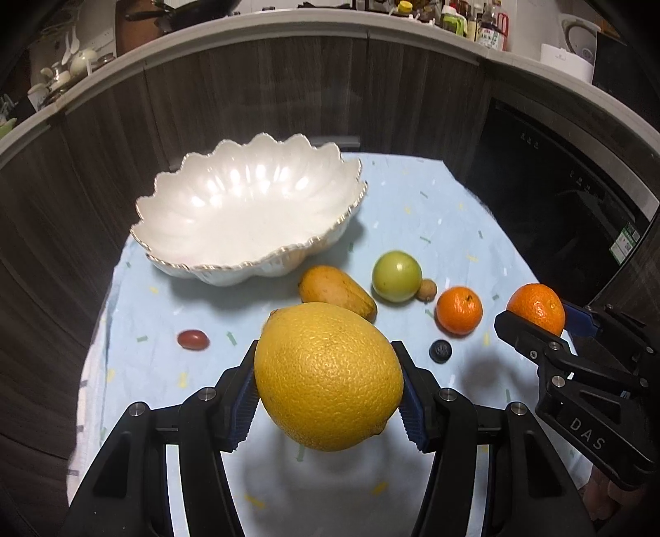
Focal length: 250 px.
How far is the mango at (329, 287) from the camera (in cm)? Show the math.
Actual span ~ 6.9 cm
Edges: (300, 279), (375, 301)
Apparent span = sqrt((375 - 300)**2 + (301 - 279)**2) = 78 px
Distance = focal length * actual span / apparent span = 250 * 6.9 / 78 = 22.1 cm
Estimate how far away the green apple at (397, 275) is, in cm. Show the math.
Actual span ~ 4.8 cm
Edges: (383, 299), (409, 255)
Apparent span = sqrt((409 - 383)**2 + (299 - 255)**2) = 51 px
Distance = focal length * actual span / apparent span = 250 * 4.8 / 51 = 23.5 cm
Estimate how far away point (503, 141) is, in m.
0.52
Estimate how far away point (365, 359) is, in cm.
7.7
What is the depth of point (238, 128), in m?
0.57
